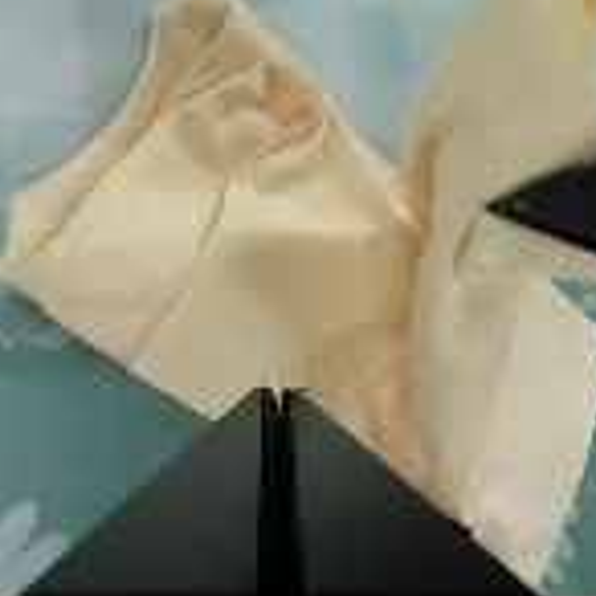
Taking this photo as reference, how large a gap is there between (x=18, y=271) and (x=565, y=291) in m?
0.348

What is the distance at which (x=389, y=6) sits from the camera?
541 mm

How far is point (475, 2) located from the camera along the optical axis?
1.916 ft

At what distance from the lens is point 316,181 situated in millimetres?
484

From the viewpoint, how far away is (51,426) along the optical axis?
395 millimetres

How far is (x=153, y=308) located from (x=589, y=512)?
312 mm

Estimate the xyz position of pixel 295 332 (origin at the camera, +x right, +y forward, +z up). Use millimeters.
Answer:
(-1, 467, -16)

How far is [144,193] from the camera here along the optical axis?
17.12 inches

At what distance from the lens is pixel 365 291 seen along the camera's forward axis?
48.7 cm

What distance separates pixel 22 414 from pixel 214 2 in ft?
0.712

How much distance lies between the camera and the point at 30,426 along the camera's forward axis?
390 mm

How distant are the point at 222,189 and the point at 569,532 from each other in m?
0.294

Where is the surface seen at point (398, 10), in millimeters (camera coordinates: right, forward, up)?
(56, 545, 161)

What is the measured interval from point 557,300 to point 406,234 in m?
0.125

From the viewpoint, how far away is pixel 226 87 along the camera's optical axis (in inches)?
18.34

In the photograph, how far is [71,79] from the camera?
1.382ft

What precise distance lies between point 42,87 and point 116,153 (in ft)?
0.136

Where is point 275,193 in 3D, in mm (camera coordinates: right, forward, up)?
(-11, 469, 50)
